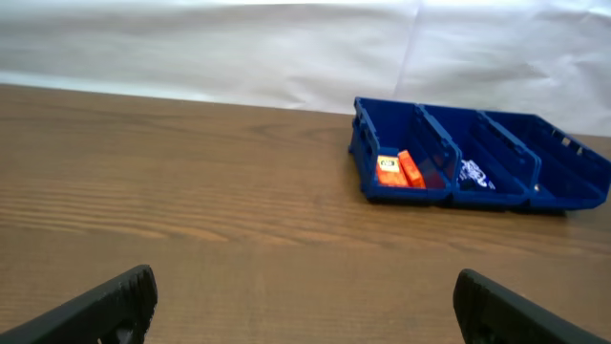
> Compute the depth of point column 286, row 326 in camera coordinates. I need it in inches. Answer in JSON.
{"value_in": 9.9}
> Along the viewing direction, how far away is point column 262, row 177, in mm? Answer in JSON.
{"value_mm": 419}
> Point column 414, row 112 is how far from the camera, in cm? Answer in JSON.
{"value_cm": 48.7}
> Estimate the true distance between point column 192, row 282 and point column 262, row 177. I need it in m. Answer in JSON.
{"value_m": 0.176}
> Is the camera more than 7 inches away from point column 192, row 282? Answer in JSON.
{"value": true}
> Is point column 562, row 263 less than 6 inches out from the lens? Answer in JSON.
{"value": false}
